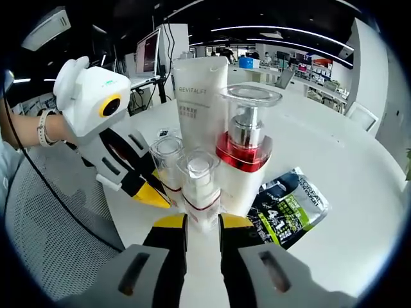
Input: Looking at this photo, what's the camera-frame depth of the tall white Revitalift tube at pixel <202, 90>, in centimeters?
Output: I'd estimate 9.4cm.
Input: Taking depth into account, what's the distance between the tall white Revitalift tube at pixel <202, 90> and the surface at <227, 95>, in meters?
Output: Straight line: 0.028m.
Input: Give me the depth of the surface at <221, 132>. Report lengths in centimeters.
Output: About 10.2cm.
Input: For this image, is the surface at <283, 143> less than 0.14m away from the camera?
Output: no
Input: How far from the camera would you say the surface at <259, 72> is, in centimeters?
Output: Estimated at 200.7cm.
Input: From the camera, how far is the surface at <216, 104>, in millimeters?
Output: 93mm or so.
